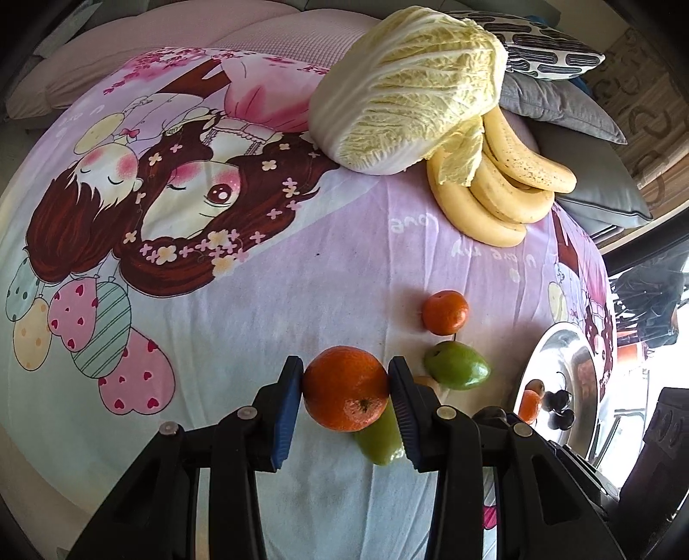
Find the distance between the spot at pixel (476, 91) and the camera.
Roughly 109 mm from the viewpoint.
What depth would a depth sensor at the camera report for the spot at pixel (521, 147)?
It's roughly 168 mm from the lens.
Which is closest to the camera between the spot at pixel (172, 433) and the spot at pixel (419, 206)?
That would be the spot at pixel (172, 433).
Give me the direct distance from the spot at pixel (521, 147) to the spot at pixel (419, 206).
Roughly 118 mm in a straight line.
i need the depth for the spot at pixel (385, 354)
It's roughly 184 mm from the lens.
